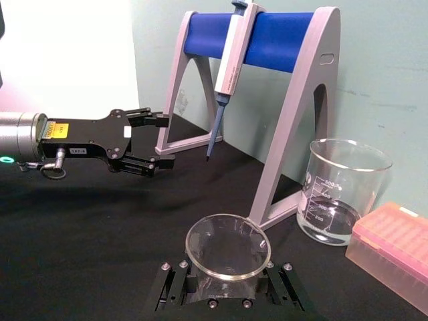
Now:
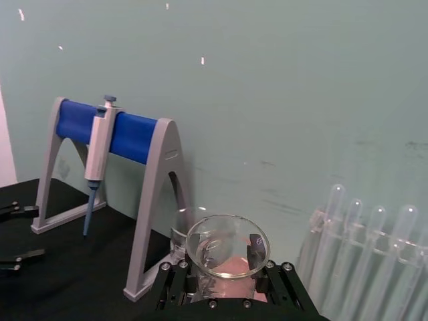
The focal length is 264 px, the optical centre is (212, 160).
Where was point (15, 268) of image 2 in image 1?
[150, 167]
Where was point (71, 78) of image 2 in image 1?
out of view
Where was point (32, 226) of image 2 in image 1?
[156, 147]
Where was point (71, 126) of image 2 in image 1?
[200, 40]
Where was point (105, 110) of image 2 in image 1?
[246, 5]
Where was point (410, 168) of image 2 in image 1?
out of view
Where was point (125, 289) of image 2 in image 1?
[248, 218]
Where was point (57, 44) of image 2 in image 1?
out of view
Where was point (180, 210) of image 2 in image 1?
[320, 140]
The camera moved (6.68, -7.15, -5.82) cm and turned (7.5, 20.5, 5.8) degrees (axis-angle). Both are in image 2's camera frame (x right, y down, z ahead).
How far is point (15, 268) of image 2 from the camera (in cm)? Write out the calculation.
In image 1: (150, 167)
Lens distortion: small
Without the rotation = (150, 167) rotated by (-7.5, -20.5, -5.8) degrees = (37, 219)
Parallax in y = 219 - 268 = -49 px
Pixels from centre = 219 - 160 = 59 px
Depth = (focal length × move down - pixels from centre × move ahead) / parallax = (264 × (-7.15) - 59 × (-5.82)) / (-49) = (-1887.6 - (-343.38)) / (-49) = -1544.22 / (-49) = 31.5 cm
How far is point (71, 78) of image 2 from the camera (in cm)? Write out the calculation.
In image 1: out of view, so can't triangulate
Estimated depth ≈ 64.2 cm
